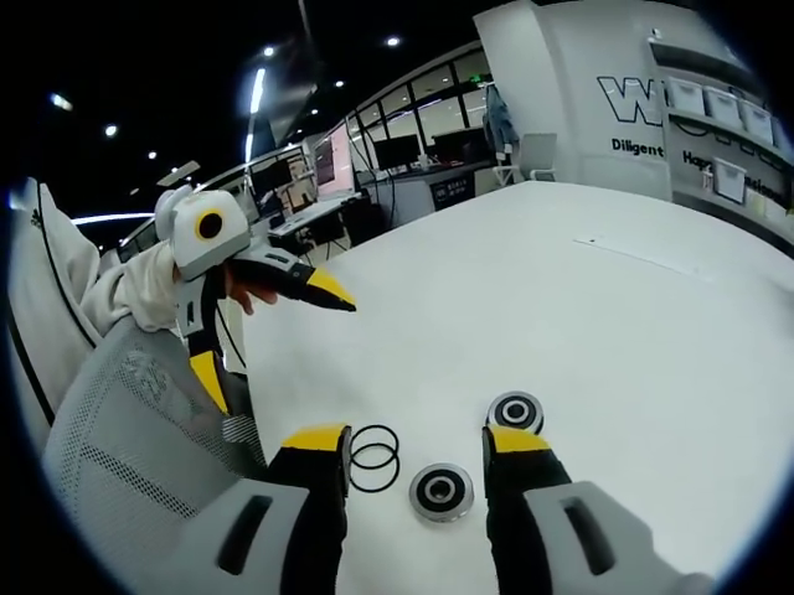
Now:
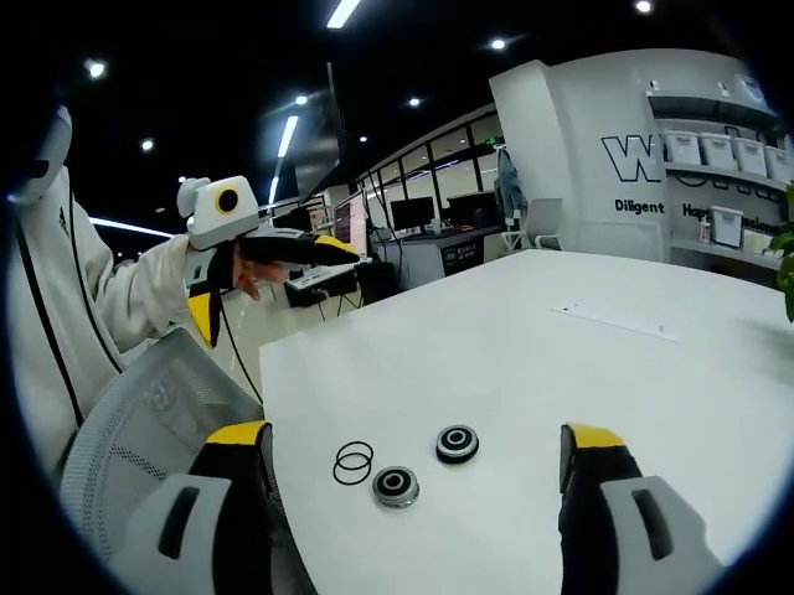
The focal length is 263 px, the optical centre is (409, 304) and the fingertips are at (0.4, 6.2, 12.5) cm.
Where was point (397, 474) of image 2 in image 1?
[445, 477]
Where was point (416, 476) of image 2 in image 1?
[472, 478]
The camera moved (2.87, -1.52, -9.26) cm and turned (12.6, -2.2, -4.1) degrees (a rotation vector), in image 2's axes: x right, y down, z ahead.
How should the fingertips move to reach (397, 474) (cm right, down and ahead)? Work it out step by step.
Match in image 1: (445, 477)
Lens distortion: large, but it mostly cancels out here
With the camera's turn undone = (445, 477) rotated by (-12.6, 2.2, 4.1) degrees = (446, 580)
Parallax in y = 580 - 474 = 106 px
Pixels from centre = 580 - 304 = 276 px
Depth = (focal length * move down - pixels from centre * move ahead) / parallax = (263 * (-1.52) - 276 * (-9.26)) / 106 = (-399.76 - (-2555.76)) / 106 = 2156 / 106 = 20.3 cm
Right of the camera: about -1.1 cm
Down from the camera: about 15.4 cm
Offset = (right, down, depth) - fingertips = (-1.1, 15.4, 20.3) - (0.4, 6.2, 12.5) = (-1.5, 9.2, 7.8) cm
Would closing now pinch that exact spot? no
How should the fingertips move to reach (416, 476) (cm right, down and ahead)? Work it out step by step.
Match in image 1: (472, 478)
Lens distortion: large, but it mostly cancels out here
With the camera's turn undone = (472, 478) rotated by (-12.6, 2.2, 4.1) degrees = (479, 586)
Parallax in y = 586 - 476 = 110 px
Pixels from centre = 586 - 304 = 282 px
Depth = (focal length * move down - pixels from centre * move ahead) / parallax = (263 * (-1.52) - 282 * (-9.26)) / 110 = (-399.76 - (-2611.32)) / 110 = 2211.56 / 110 = 20.1 cm
Right of the camera: about 0.6 cm
Down from the camera: about 15.6 cm
Offset = (right, down, depth) - fingertips = (0.6, 15.6, 20.1) - (0.4, 6.2, 12.5) = (0.2, 9.4, 7.6) cm
Would closing now pinch that exact spot? no
